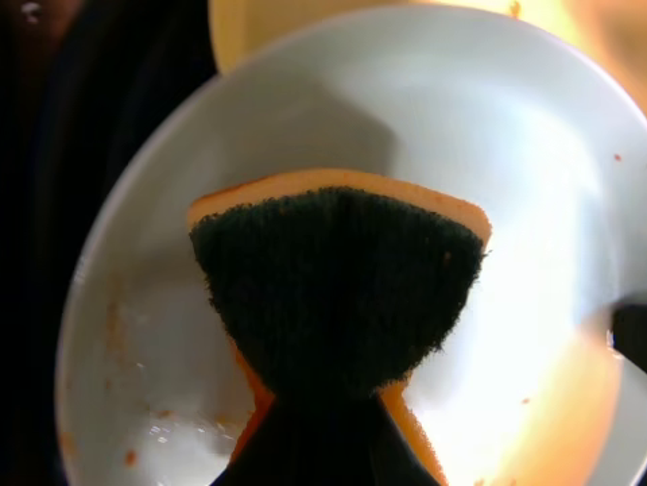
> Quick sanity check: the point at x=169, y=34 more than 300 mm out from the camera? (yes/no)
no
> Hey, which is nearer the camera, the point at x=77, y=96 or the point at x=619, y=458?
the point at x=77, y=96
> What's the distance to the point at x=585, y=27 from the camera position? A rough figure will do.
170 mm
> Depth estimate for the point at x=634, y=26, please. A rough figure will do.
168 mm
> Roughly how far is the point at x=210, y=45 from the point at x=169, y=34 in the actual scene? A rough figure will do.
14 mm
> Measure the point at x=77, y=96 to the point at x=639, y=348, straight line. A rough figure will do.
197 mm
